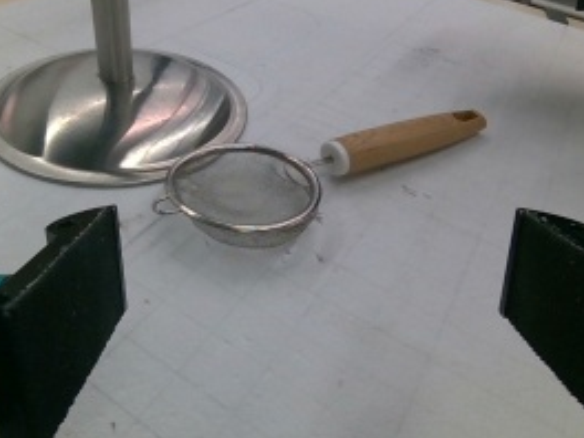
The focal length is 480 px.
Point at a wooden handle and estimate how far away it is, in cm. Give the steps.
Pixel: (394, 142)
Edges: (400, 123), (408, 158)
Apparent size = √((408 − 400)² + (158 − 123)²) = 36 px
Real size ≈ 1.9 cm
Depth = focal length × real size / apparent size = 480 × 1.9 / 36 = 25.3 cm
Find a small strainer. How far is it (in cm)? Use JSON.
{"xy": [244, 189], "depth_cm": 24.1}
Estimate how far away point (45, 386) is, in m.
0.070
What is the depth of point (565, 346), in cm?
8.3
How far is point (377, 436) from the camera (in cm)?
15.5
